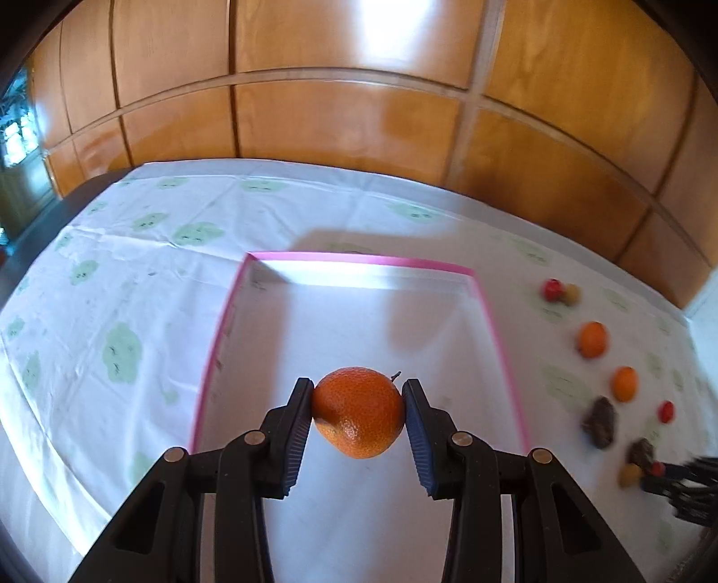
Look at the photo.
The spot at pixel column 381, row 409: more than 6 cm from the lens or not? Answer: Yes.
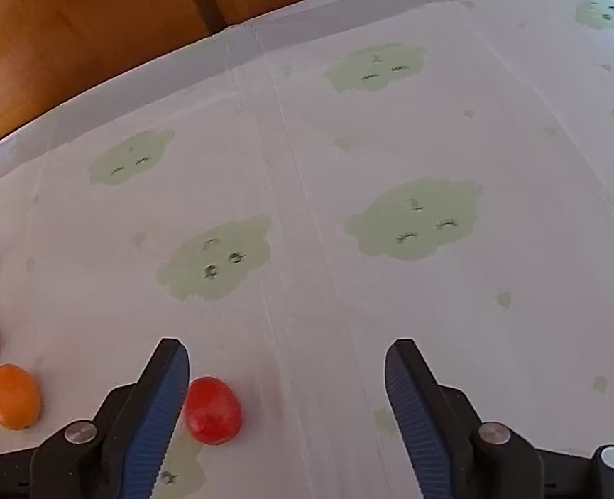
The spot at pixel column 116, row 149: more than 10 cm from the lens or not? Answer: Yes.
